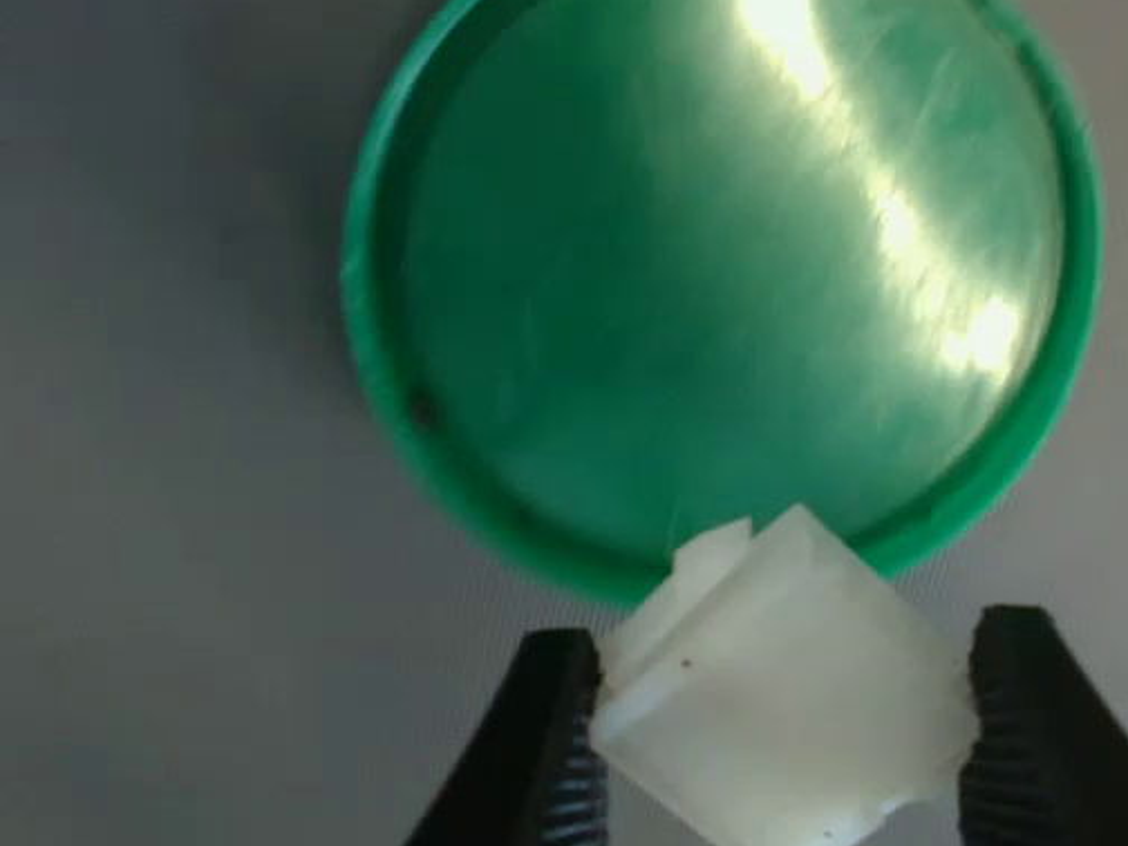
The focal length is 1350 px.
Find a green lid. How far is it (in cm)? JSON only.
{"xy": [717, 215], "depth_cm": 15.9}
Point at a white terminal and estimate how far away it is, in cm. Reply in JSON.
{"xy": [784, 699], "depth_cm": 11.6}
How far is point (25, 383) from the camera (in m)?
0.162
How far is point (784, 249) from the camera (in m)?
0.161
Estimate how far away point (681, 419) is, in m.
0.168
